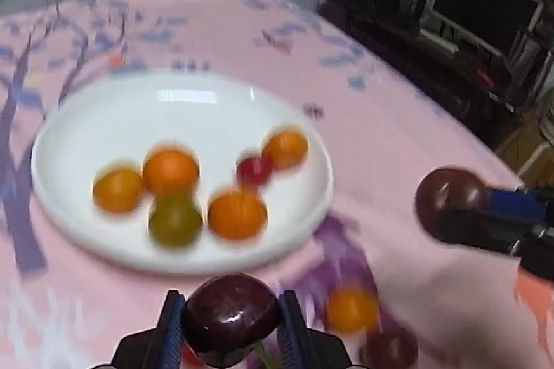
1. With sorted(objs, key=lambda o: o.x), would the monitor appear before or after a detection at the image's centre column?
after
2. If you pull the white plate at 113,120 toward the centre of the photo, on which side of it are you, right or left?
right
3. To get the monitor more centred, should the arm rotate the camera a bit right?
yes
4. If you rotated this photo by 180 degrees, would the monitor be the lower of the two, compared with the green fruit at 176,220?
yes
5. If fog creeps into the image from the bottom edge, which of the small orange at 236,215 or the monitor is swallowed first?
the small orange
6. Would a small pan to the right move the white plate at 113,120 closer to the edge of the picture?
yes
